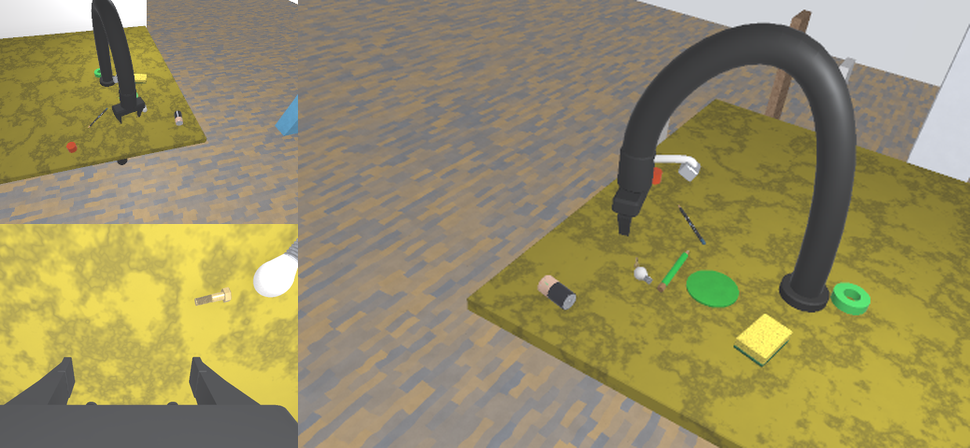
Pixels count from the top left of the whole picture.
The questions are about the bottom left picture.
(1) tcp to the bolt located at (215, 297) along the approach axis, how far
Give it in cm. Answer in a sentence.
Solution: Only counting the approach direction, the bolt located at (215, 297) is forward of the fingertip plane by 4.0 cm.
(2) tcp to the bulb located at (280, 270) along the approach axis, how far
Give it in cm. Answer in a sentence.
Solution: Only counting the approach direction, the bulb located at (280, 270) is forward of the fingertip plane by 2.6 cm.
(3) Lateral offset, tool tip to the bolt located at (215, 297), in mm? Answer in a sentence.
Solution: Compared with the fingertips, the bolt located at (215, 297) sits off to the side by 60 mm to the right.
